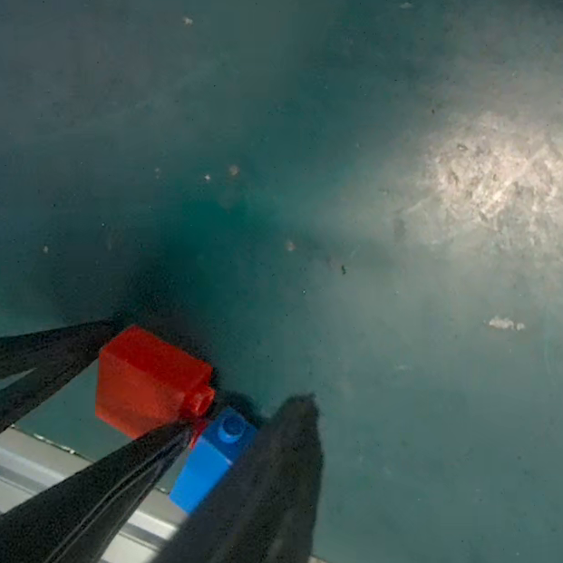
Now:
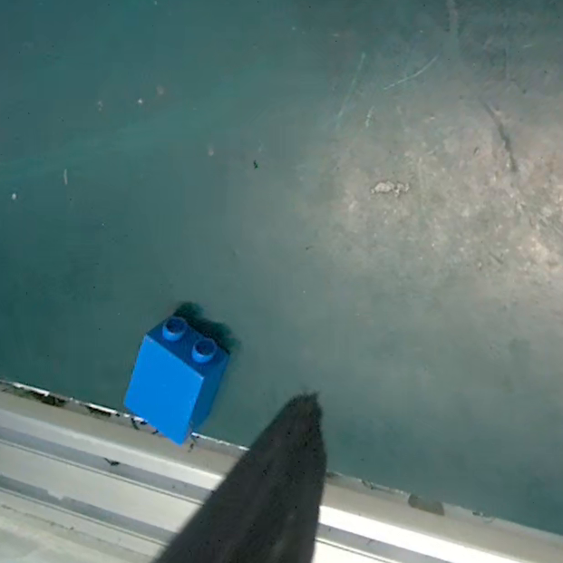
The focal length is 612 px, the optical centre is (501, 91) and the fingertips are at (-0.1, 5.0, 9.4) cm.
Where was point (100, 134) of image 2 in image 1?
[152, 202]
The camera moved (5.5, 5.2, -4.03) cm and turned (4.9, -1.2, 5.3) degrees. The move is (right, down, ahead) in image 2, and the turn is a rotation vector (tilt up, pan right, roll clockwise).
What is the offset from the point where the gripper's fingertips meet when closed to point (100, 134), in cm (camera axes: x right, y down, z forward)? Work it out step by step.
In image 1: (152, 202)
Lens distortion: small
Corrected for the turn = (152, 202) rotated by (-4.9, 1.2, -5.3) degrees = (176, 287)
Disparity in y = 287 - 134 = 153 px
Pixels from centre = 287 - 91 = 196 px
Depth = (focal length × move down - pixels from centre × move ahead) / disparity = (612 × 5.2 - 196 × (-4.03)) / 153 = (3182.4 - (-789.88)) / 153 = 3972.28 / 153 = 26.0 cm
Right of the camera ≈ -17.2 cm
Down from the camera ≈ 1.7 cm
Offset = (right, down, depth) - fingertips = (-17.2, 1.7, 26.0) - (-0.1, 5.0, 9.4) = (-17.1, -3.3, 16.6) cm
Between the fingers? no
